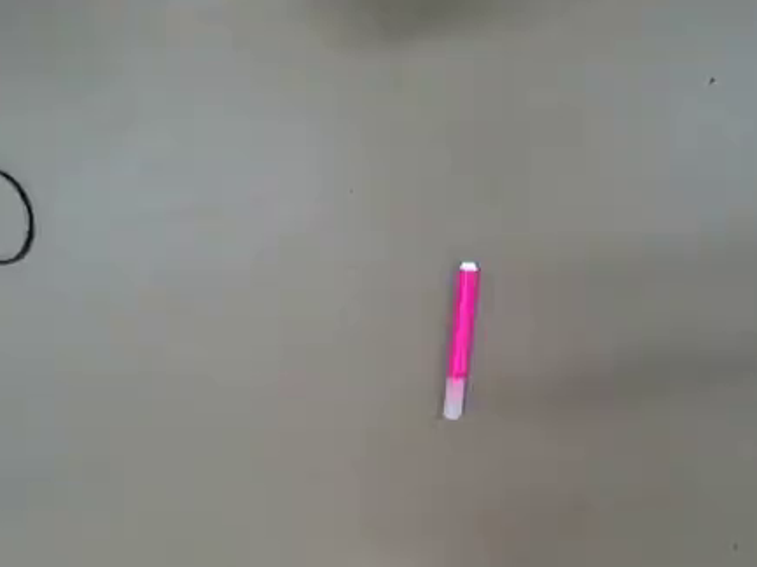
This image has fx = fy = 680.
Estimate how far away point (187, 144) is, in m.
0.54
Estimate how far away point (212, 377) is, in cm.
58.1
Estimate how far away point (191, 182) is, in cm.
54.6
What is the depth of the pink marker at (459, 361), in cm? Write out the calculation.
Physical span ≈ 13.3 cm
Edges: (453, 419), (470, 261)
Apparent span = √((470 − 453)² + (419 − 261)²) = 159 px
Distance = focal length × physical span ÷ apparent span = 680 × 13.3 ÷ 159 = 56.9 cm
